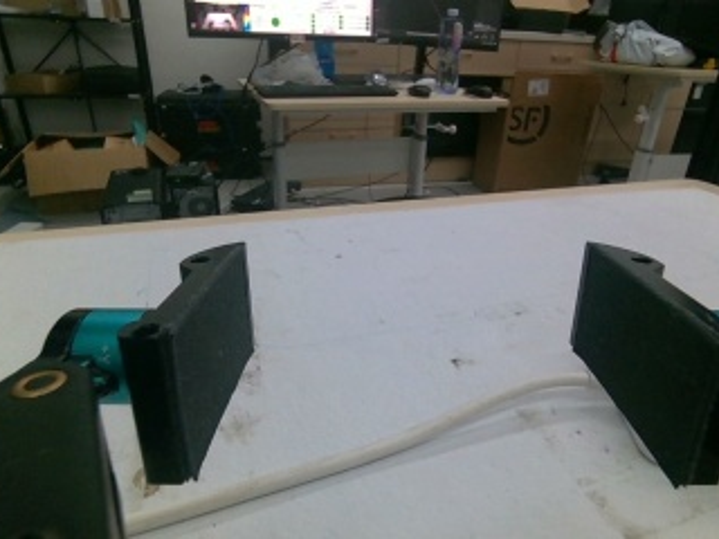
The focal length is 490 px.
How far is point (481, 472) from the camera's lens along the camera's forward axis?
0.212 m

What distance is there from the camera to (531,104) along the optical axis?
253.6 centimetres

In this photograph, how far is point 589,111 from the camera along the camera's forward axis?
264.5 cm

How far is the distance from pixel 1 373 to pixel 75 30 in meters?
3.056

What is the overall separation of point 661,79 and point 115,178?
2205 mm

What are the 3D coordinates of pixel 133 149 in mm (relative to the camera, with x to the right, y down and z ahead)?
(-1006, -536, 2191)

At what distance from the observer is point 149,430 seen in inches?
2.94

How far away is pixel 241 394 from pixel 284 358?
3.6cm

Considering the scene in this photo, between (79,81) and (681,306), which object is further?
(79,81)

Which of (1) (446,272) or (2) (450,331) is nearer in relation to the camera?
(2) (450,331)

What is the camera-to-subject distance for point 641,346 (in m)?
0.086

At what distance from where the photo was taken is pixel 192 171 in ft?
5.663

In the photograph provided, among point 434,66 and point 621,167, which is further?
point 621,167

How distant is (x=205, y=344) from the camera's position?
0.084 meters

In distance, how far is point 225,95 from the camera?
2629 mm

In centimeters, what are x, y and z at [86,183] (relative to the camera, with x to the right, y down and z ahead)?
(-121.0, -38.4, 218.1)

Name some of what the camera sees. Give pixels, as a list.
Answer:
- lit monitor (281,19)

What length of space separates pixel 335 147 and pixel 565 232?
1689 mm
